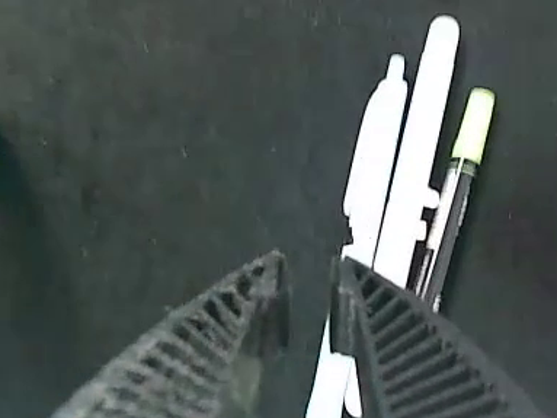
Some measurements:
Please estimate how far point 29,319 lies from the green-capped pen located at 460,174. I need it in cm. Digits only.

15.9

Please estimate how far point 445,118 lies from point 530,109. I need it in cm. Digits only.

3.1

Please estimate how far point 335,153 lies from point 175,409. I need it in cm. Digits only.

15.8

